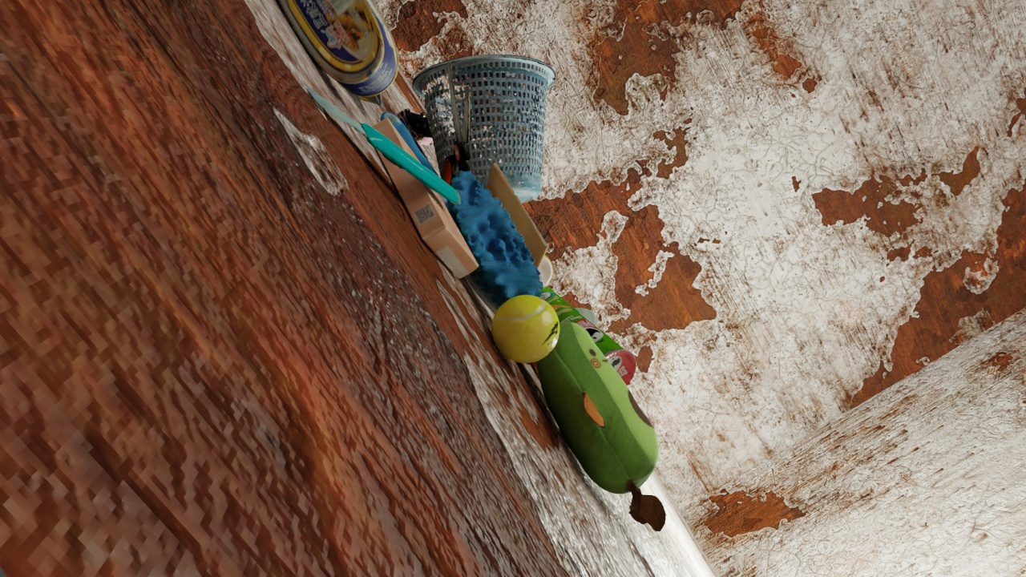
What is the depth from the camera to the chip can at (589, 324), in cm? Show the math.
Edge pixels: (545, 286), (635, 373)
True span parallel to the image plane ≈ 18.5 cm
Span in the image = √((635 - 545)² + (373 - 286)²) = 125 px
Focal length ≈ 740 px
Distance = focal length · true span / span in the image = 740 · 18.5 / 125 = 109.5 cm
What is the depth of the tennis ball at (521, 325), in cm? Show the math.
Edge pixels: (525, 294), (525, 363)
True span parallel to the image plane ≈ 6.6 cm
Span in the image = 363 - 294 = 69 px
Distance = focal length · true span / span in the image = 740 · 6.6 / 69 = 70.8 cm
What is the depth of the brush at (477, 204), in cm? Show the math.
Edge pixels: (388, 113), (494, 308)
True span parallel to the image plane ≈ 24.6 cm
Span in the image = √((494 - 388)² + (308 - 113)²) = 222 px
Distance = focal length · true span / span in the image = 740 · 24.6 / 222 = 82.0 cm
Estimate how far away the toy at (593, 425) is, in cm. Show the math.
Edge pixels: (553, 350), (664, 523)
True span parallel to the image plane ≈ 22.0 cm
Span in the image = √((664 - 553)² + (523 - 350)²) = 206 px
Distance = focal length · true span / span in the image = 740 · 22.0 / 206 = 79.0 cm
